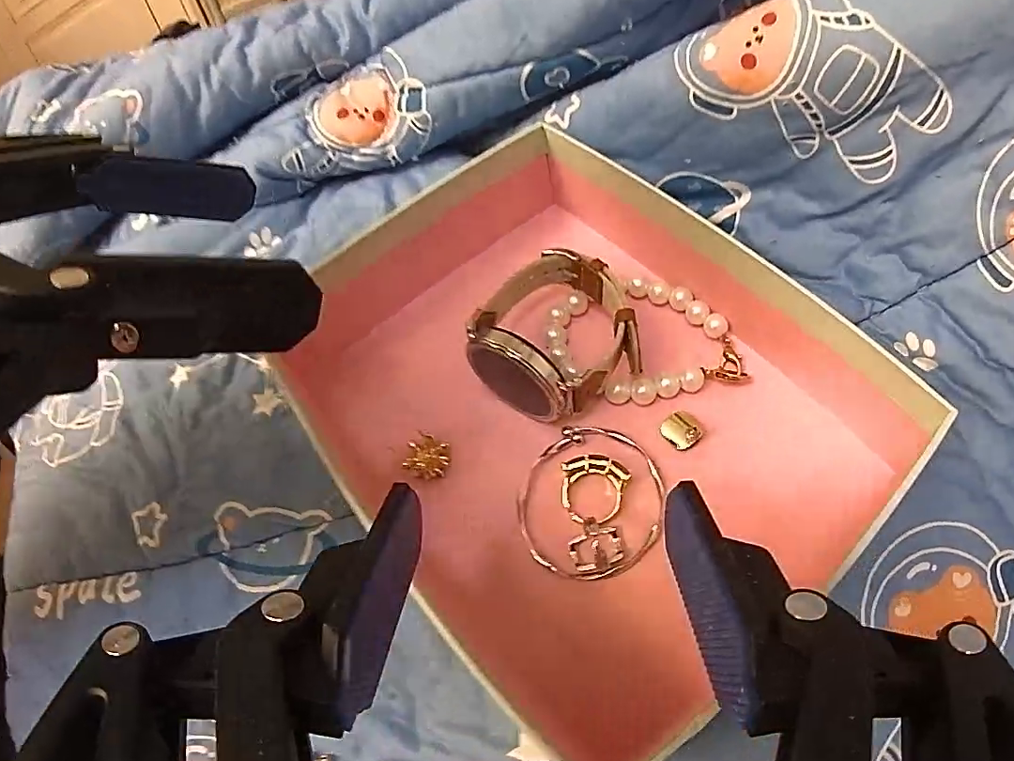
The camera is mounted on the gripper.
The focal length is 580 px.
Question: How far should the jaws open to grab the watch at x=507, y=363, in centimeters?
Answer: Looks like 6.1 centimeters.

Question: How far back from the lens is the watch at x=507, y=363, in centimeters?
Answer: Maybe 19.0 centimeters.

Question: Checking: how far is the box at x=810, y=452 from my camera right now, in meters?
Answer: It's roughly 0.190 meters from the lens.

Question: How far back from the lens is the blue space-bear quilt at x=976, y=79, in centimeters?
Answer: Close to 15.0 centimeters.

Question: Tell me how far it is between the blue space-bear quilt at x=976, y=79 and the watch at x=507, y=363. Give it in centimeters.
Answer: I'd say 20.3 centimeters.

